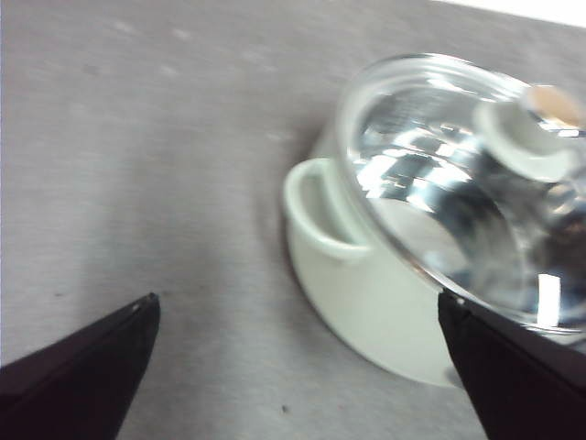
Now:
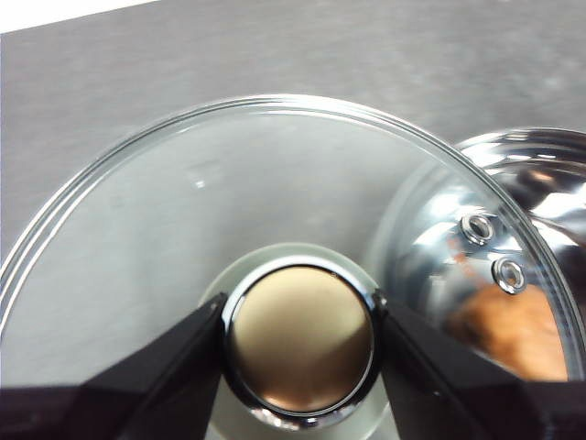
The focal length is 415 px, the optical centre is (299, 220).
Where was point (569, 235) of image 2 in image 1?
[478, 176]
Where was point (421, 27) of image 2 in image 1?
[382, 30]
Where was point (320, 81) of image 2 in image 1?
[292, 38]
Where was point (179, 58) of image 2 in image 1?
out of view
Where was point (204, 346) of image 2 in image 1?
on the gripper
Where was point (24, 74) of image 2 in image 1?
out of view
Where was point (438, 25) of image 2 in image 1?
[395, 33]
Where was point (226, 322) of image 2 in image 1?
moved
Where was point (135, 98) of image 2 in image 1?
out of view
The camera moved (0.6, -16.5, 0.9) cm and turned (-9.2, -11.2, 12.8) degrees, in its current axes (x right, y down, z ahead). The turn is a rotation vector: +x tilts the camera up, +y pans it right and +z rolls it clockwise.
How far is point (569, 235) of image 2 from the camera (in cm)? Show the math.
Same point in image 1: (478, 176)
Lens distortion: small
Corrected for the turn = (478, 176) rotated by (9.2, 11.2, -12.8) degrees = (569, 43)
Disparity in y = 43 − 235 = -192 px
Pixels from centre = 43 − 220 = -177 px
Depth = (focal length × move down − pixels from centre × move ahead) / disparity = (415 × (-16.5) − (-177) × 0.9) / (-192) = (-6847.5 − (-159.3)) / (-192) = -6688.2 / (-192) = 34.8 cm
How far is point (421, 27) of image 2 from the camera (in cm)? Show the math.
Same point in image 1: (382, 30)
Lens distortion: small
Corrected for the turn = (382, 30) rotated by (9.2, 11.2, -12.8) degrees = (423, -97)
Disparity in y = -97 − 27 = -124 px
Pixels from centre = -97 − 220 = -317 px
Depth = (focal length × move down − pixels from centre × move ahead) / disparity = (415 × (-16.5) − (-317) × 0.9) / (-124) = (-6847.5 − (-285.3)) / (-124) = -6562.2 / (-124) = 52.9 cm
